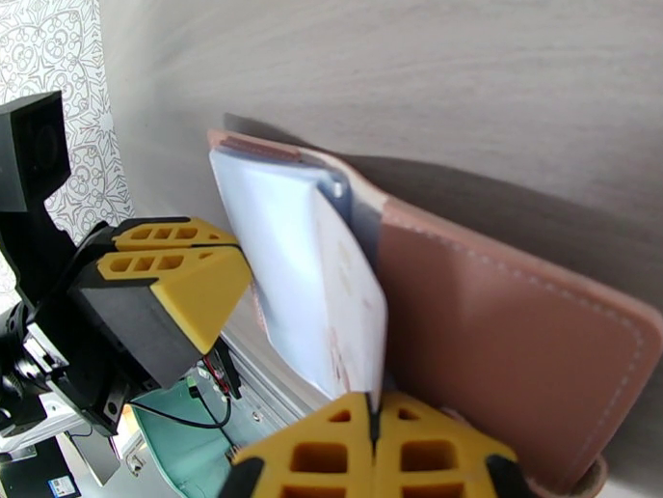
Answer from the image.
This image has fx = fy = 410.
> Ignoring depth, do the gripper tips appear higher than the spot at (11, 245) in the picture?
no
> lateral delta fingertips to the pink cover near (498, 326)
1.9cm to the right
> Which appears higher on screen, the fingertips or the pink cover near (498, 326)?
the pink cover near (498, 326)
